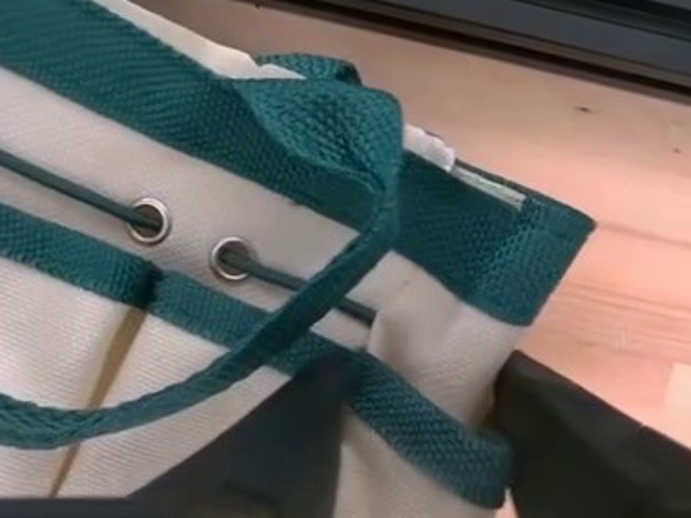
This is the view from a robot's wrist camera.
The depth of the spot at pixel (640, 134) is 14.3cm.
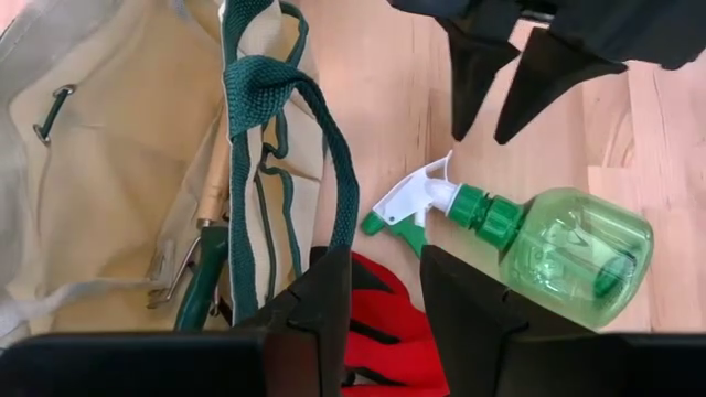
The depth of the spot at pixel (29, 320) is 13.0cm.
